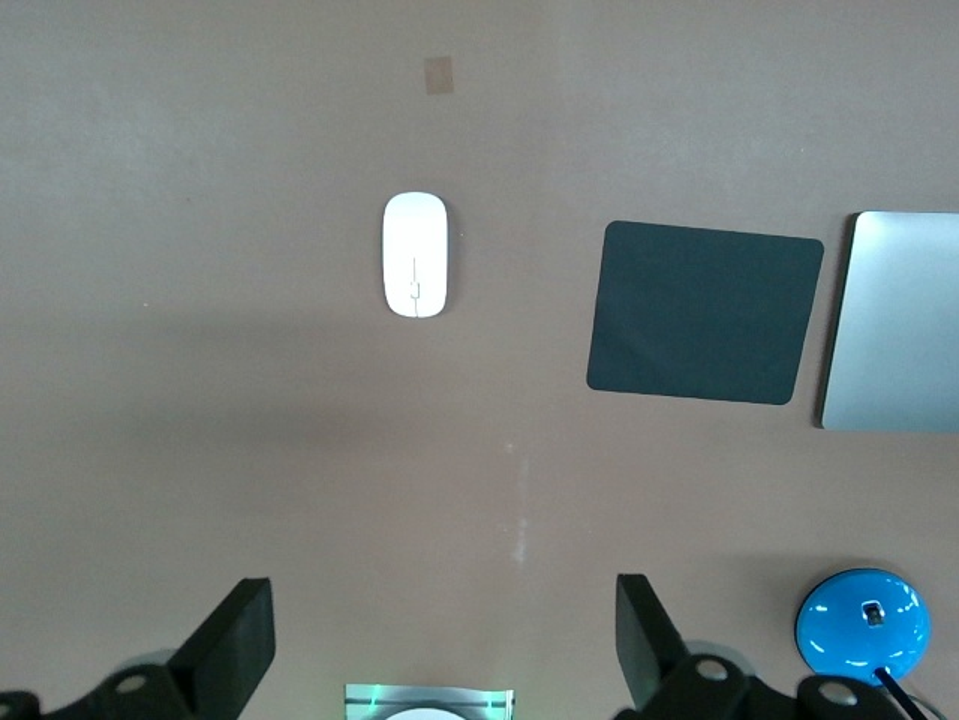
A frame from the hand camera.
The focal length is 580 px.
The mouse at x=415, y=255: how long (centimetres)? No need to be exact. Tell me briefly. Based on the photo, the length of the mouse at x=415, y=255 is estimated at 11 centimeters.
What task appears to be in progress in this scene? Possibly arranging items on a tabletop.
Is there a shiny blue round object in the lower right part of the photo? Yes, a shiny blue round object is visible in the lower right part of the photo.
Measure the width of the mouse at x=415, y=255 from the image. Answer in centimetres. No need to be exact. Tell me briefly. A grasp on the mouse at x=415, y=255 requires a jaw opening of about 6 centimeters.
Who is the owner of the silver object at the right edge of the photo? The owner of the silver object cannot be determined from the photo.
